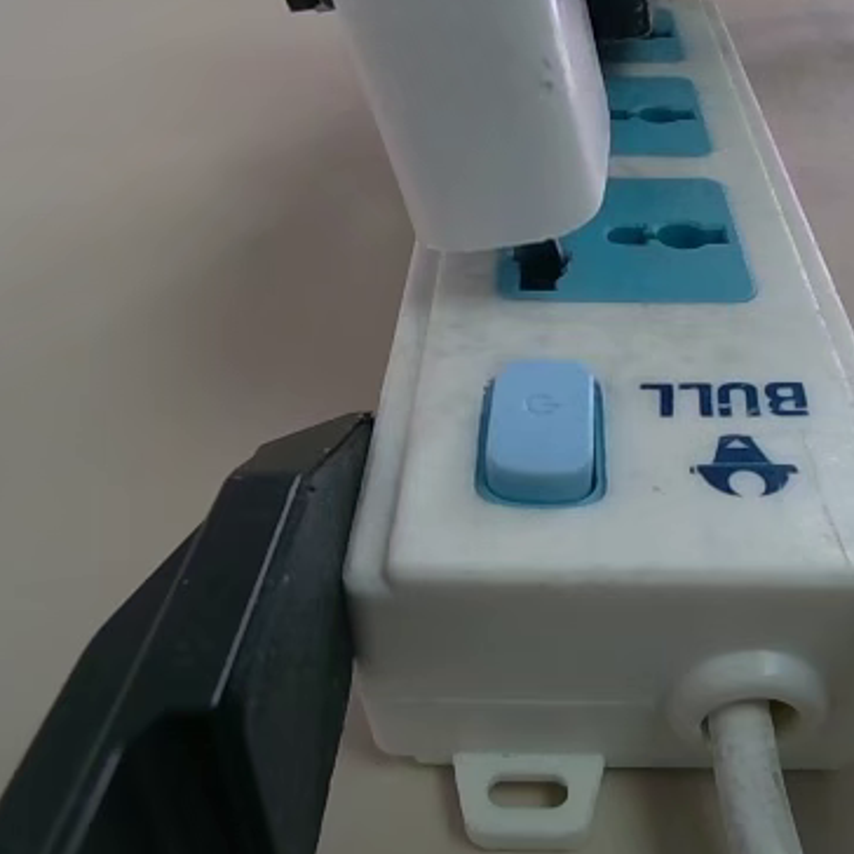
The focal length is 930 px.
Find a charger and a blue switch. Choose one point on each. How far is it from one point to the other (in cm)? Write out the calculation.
Charger: pixel (461, 36), depth ≈ 9.2 cm
Blue switch: pixel (540, 432), depth ≈ 9.3 cm
Gap across the image ≈ 4.1 cm
Depth gap = 9.3 - 9.2 = 0.1 cm
Straight-line distance = √(gap across the image² + depth gap²) = √(4.1² + 0.1²) = 4.1 cm
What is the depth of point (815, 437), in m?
0.10
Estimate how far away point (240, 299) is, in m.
0.17
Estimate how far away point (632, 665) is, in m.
0.09
